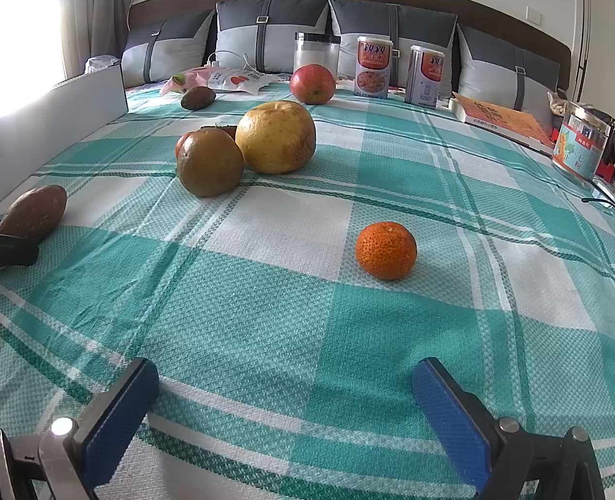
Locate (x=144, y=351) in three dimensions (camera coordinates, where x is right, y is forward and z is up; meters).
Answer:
(-0.068, 0.107, -0.042)

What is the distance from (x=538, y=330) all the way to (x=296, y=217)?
0.160 metres

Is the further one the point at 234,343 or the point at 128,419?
the point at 234,343

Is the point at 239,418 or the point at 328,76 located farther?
the point at 328,76

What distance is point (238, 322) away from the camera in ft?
0.402

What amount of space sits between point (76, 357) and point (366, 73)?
56.0 cm

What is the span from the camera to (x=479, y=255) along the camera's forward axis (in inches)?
6.59

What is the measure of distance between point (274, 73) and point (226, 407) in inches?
54.80

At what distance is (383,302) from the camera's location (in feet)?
0.445

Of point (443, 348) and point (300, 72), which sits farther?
point (300, 72)

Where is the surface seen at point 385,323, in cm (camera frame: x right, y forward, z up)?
(3.5, 12.7, -3.2)

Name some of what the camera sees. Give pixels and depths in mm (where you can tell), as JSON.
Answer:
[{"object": "small orange", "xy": [386, 250], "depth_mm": 138}, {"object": "book", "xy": [503, 119], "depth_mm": 448}, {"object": "tin", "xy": [578, 144]}]

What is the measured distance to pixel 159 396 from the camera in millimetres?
93

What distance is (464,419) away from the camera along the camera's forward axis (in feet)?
0.216

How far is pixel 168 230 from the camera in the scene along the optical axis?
168 millimetres

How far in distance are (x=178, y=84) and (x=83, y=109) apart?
211 millimetres

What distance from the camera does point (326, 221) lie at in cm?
18.3

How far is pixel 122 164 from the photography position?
25.2 centimetres
